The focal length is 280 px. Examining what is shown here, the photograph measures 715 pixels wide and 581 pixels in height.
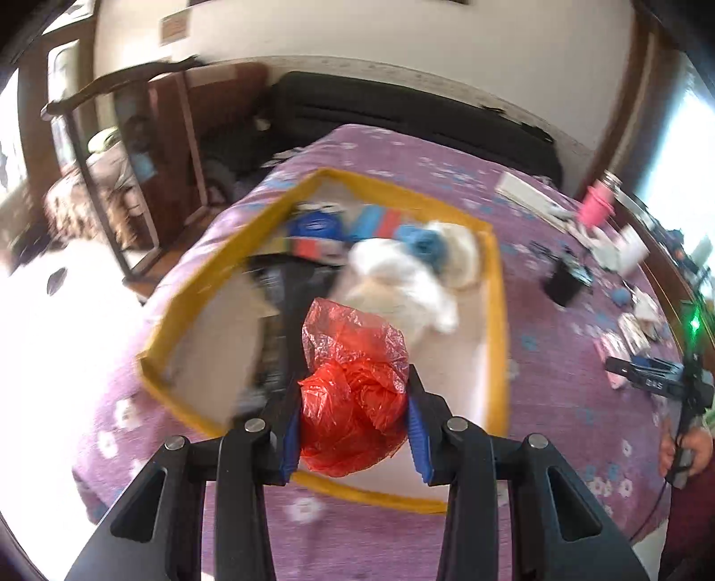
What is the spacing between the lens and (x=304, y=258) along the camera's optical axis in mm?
210

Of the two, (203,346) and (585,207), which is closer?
(203,346)

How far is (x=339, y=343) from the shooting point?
117 mm

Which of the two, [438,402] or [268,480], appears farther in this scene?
[438,402]

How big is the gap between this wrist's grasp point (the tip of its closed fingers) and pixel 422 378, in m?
0.094

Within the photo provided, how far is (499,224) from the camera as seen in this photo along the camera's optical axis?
0.412m

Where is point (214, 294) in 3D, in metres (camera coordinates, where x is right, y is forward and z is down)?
(-0.118, 0.207, -0.005)

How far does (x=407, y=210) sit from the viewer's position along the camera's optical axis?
0.337 meters

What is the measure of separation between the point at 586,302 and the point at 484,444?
0.424 meters

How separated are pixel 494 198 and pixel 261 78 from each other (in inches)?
65.52

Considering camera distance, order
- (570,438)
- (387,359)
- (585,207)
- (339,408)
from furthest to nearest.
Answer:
(585,207) > (570,438) > (387,359) > (339,408)

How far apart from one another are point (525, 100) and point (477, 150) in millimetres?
587

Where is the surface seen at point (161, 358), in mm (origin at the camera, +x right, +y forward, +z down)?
(-129, 146, 38)

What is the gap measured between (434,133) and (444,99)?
0.256 metres

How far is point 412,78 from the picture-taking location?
126.1 cm

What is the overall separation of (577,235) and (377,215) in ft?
1.669

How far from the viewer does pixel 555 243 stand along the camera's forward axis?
0.426m

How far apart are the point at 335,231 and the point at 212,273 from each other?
5.09 inches

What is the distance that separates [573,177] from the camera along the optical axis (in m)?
1.378

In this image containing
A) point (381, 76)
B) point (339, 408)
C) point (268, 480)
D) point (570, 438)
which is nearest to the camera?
point (268, 480)

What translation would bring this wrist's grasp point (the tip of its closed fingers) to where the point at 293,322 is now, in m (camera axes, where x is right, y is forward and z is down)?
(-0.042, 0.051, -0.020)

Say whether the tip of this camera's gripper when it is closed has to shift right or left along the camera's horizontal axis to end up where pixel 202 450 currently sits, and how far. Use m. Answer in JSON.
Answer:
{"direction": "left", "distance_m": 0.049}

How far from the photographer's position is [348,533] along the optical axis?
119mm

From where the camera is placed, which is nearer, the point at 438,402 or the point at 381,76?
the point at 438,402

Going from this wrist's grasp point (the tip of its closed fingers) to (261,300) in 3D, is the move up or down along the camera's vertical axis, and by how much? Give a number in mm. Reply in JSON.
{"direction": "up", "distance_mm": 35}

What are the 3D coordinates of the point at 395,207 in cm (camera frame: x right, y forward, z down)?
(5.0, 33.9, -12.0)

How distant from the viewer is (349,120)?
1318 mm
